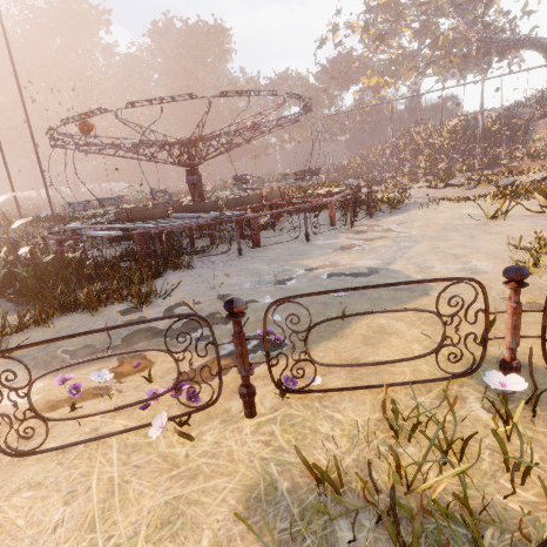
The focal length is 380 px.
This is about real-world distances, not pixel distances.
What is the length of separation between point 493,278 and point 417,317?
1821 millimetres

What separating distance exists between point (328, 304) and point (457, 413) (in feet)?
8.93

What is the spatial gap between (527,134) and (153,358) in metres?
37.0

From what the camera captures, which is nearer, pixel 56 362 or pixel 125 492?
pixel 125 492

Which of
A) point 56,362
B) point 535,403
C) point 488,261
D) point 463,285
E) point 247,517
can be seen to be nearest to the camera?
point 247,517

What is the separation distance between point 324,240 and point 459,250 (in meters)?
3.76

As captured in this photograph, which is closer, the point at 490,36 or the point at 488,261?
the point at 488,261

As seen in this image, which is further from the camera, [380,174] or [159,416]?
[380,174]

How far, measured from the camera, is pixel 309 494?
88.0 inches

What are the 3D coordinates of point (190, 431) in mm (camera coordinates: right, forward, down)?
(-656, 2873, 1240)

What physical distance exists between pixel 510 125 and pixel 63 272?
3721 centimetres

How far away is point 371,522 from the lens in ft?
6.69

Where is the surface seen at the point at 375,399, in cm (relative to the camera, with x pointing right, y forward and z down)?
(80, 304, 101)

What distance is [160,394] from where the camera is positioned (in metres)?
2.70

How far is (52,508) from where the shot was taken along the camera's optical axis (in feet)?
7.48

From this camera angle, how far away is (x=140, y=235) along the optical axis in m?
9.90

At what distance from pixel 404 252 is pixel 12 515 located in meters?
7.27

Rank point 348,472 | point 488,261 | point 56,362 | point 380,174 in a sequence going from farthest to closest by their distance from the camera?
point 380,174, point 488,261, point 56,362, point 348,472

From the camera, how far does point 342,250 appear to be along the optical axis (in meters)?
8.75

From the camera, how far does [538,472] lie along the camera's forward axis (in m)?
2.27

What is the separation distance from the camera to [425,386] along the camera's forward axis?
3.15 m

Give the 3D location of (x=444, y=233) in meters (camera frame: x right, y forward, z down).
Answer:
(3.99, 9.23, -0.94)

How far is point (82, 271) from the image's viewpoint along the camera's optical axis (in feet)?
26.8
